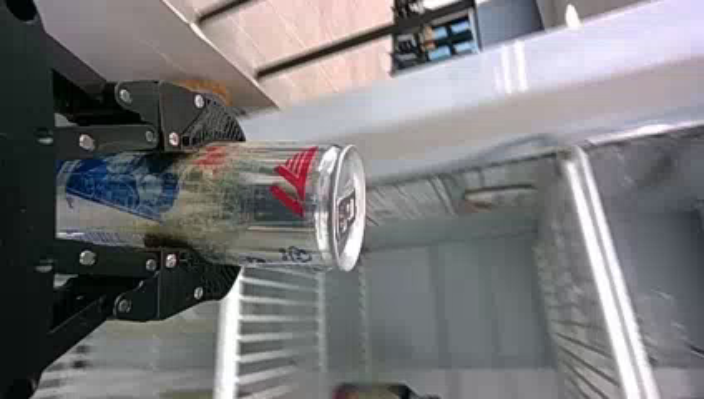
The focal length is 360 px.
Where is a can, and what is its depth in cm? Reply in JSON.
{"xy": [259, 203], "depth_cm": 12.8}
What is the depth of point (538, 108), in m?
0.231
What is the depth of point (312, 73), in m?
1.858
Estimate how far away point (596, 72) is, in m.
0.206
